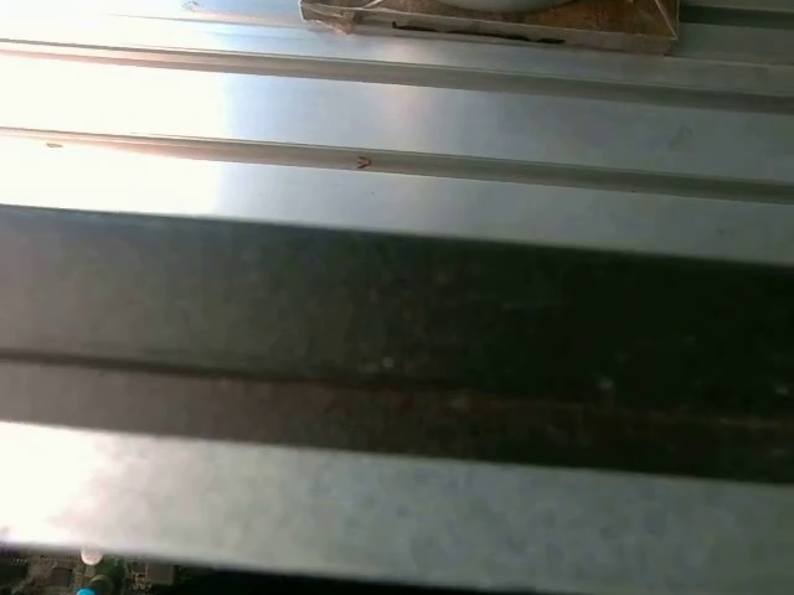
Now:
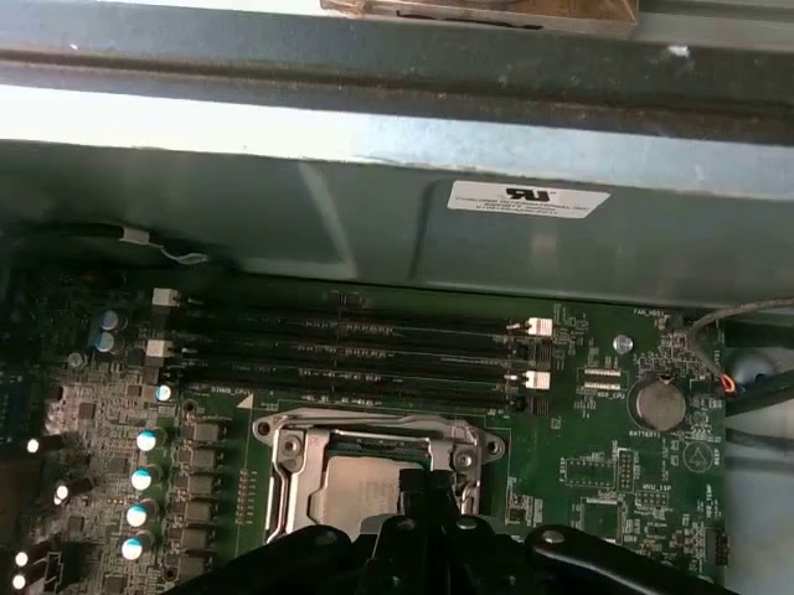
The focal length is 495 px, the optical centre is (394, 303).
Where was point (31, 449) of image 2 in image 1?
out of view
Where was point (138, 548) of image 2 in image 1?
out of view
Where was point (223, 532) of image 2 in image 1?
out of view
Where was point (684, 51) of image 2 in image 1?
moved
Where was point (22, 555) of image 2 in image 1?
out of view
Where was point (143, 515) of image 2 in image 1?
out of view
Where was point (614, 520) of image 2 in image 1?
out of view
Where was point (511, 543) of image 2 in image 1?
on the gripper
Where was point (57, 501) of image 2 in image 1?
out of view
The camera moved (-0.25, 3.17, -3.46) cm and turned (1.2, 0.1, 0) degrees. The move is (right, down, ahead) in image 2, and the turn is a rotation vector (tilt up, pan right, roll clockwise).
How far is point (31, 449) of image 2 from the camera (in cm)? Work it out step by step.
Same point in image 1: out of view, so can't triangulate
Depth ≈ 18.9 cm
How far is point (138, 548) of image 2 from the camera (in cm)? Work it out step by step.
Same point in image 1: out of view, so can't triangulate
Depth ≈ 18.8 cm
